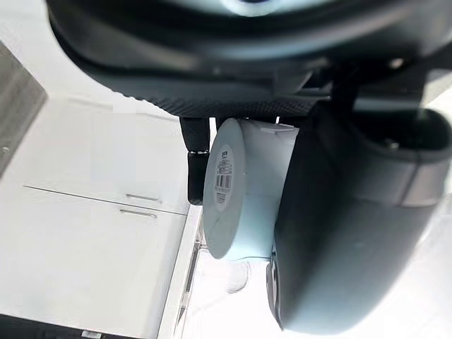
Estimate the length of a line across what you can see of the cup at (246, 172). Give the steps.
Actual span ≈ 5.5 cm
Opposite edges: (227, 259), (258, 122)
Span in pixels = √((258 − 227)² + (259 − 122)²) = 140 px
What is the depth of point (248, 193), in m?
0.070
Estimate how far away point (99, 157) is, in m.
0.836
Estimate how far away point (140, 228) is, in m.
0.776
